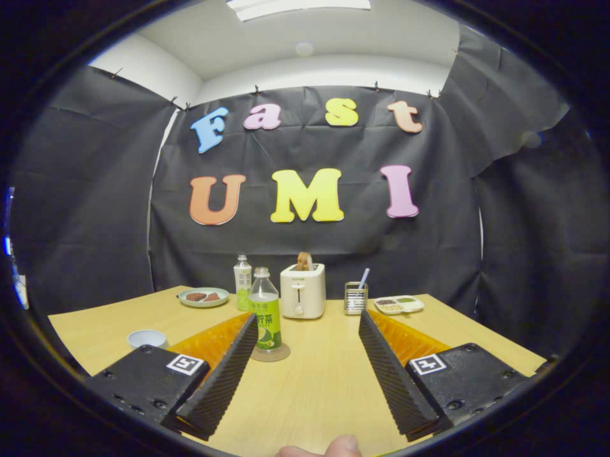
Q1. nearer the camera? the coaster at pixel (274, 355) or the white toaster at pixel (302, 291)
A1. The coaster.

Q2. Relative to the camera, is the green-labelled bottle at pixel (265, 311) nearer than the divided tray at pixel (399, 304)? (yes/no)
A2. Yes.

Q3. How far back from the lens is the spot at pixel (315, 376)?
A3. ~0.275 m.

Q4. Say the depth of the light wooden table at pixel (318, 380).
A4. ~0.259 m.

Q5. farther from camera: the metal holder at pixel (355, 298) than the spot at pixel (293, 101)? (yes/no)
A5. No.

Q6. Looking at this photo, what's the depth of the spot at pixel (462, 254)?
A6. ~0.751 m.

